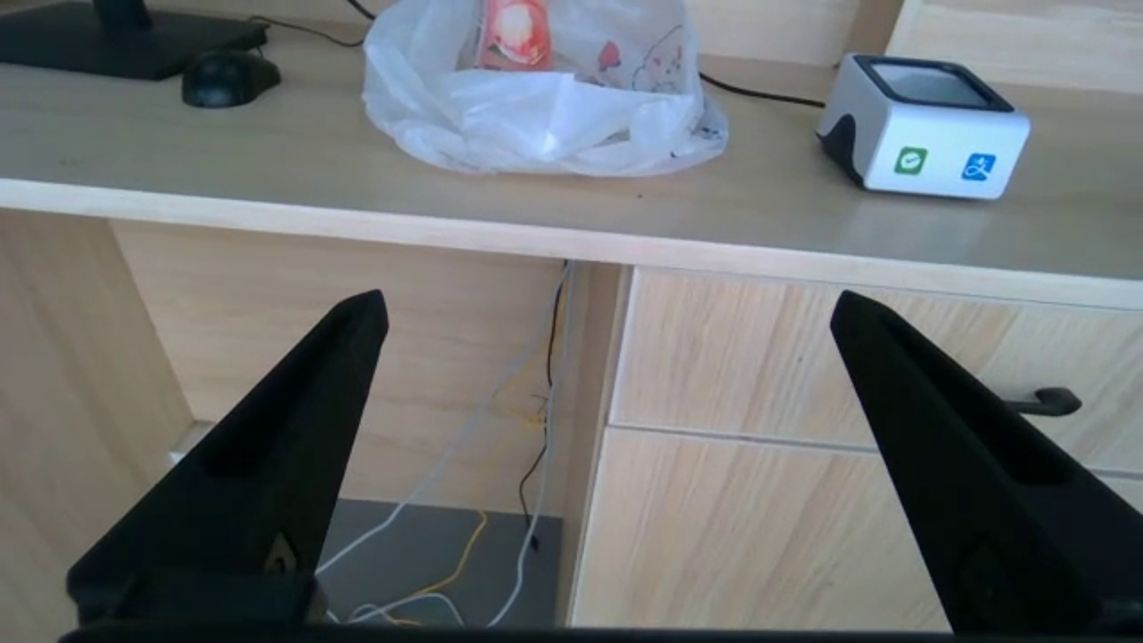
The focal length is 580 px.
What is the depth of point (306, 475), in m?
0.09
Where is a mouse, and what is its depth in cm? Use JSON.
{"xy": [227, 77], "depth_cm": 43.1}
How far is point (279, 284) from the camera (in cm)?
91.0
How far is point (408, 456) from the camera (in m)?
1.13
